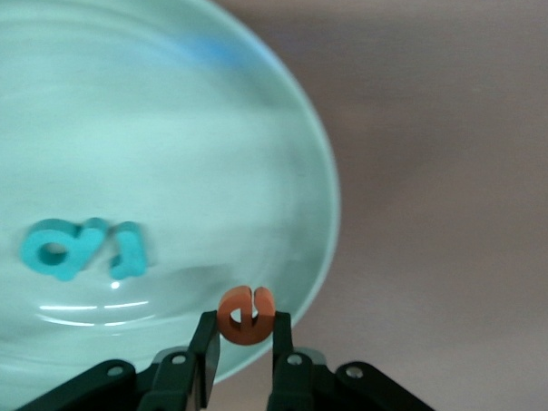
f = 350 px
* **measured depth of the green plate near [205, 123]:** 13.6 centimetres
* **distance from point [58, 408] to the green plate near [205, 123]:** 10.2 centimetres
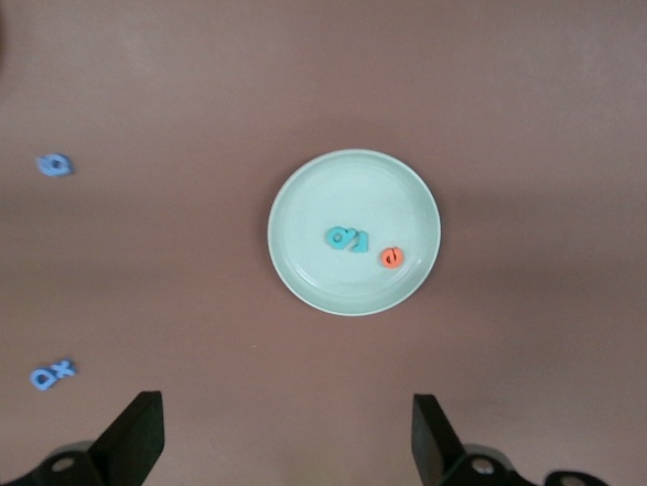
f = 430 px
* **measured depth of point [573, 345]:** 55.7 centimetres
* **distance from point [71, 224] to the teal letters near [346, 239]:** 33.9 centimetres
